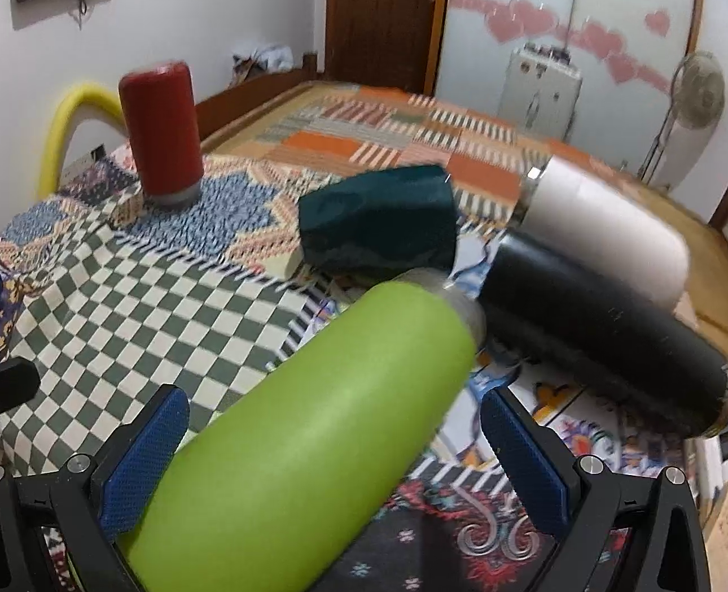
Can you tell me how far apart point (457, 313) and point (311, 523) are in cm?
9.5

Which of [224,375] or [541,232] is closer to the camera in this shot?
[224,375]

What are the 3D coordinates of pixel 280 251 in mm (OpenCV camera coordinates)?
(-57, -31, 234)

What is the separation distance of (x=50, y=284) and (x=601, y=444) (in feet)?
1.173

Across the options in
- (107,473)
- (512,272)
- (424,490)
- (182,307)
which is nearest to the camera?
(107,473)

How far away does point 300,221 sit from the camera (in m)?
0.190

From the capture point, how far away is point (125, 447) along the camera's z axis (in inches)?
2.67

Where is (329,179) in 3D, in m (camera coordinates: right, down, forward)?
(-0.030, -0.107, 0.310)

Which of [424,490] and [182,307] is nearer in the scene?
[424,490]

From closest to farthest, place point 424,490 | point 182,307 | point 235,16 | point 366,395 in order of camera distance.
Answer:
point 366,395, point 424,490, point 182,307, point 235,16

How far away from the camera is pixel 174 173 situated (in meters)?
0.235

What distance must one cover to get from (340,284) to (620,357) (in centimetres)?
17.0

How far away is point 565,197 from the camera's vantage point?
18.6 cm

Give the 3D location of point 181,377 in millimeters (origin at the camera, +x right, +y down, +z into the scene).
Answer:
(-93, 42, 159)

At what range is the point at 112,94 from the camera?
0.848 metres

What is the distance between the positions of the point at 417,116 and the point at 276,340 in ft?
3.287

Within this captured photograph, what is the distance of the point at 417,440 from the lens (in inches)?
4.47

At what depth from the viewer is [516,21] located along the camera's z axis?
1.297 m

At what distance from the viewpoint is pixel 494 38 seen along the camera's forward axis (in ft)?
4.668

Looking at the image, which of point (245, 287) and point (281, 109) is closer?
point (245, 287)

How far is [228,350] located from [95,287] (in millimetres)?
123

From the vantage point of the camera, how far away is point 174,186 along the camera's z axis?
242 millimetres

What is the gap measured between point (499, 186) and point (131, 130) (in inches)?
28.00
